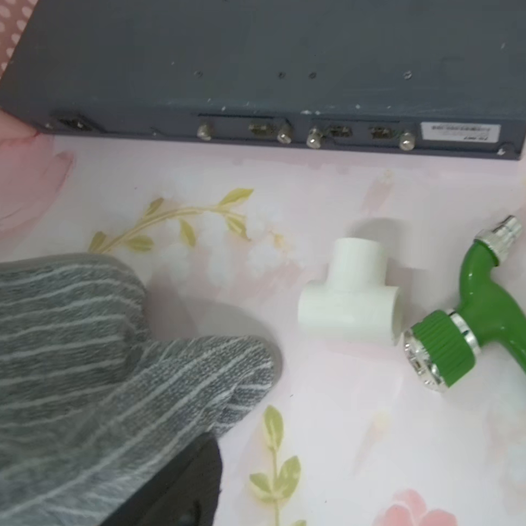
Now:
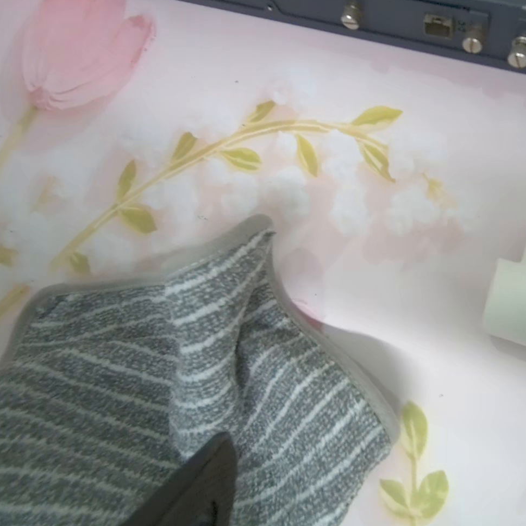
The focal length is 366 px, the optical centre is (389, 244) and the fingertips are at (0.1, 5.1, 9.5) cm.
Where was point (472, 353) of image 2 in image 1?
[313, 357]
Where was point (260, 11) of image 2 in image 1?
[149, 136]
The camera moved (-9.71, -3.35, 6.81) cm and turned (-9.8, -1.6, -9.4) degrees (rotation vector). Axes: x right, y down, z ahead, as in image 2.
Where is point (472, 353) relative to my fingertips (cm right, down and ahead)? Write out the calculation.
Match in image 1: (313, 357)
Lens distortion: small
Corrected for the turn = (313, 357) rotated by (9.8, 1.6, 9.4) degrees = (314, 279)
Parallax in x = 314 - 472 = -158 px
Pixels from centre = 314 - 389 = -75 px
Depth = (focal length * move right - pixels from centre * move ahead) / parallax = (366 * (-9.71) - (-75) * 6.81) / (-158) = (-3553.86 - (-510.75)) / (-158) = -3043.11 / (-158) = 19.3 cm
Right of the camera ~ 4.3 cm
Down from the camera ~ 5.4 cm
From the fingertips = (right, down, depth) - fingertips = (4.3, 5.4, 19.3) - (0.1, 5.1, 9.5) = (4.2, 0.3, 9.8) cm
Between the fingers? no
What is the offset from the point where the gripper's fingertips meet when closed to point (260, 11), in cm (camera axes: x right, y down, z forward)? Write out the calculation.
Match in image 1: (149, 136)
Lens distortion: small
Corrected for the turn = (149, 136) rotated by (9.8, 1.6, 9.4) degrees = (173, 26)
Parallax in x = 173 - 260 = -87 px
Pixels from centre = 173 - 389 = -216 px
Depth = (focal length * move right - pixels from centre * move ahead) / parallax = (366 * (-9.71) - (-216) * 6.81) / (-87) = (-3553.86 - (-1470.96)) / (-87) = -2082.9 / (-87) = 23.9 cm
Right of the camera ~ -8.5 cm
Down from the camera ~ -14.2 cm
From the fingertips = (right, down, depth) - fingertips = (-8.5, -14.2, 23.9) - (0.1, 5.1, 9.5) = (-8.6, -19.3, 14.4) cm
Between the fingers? no
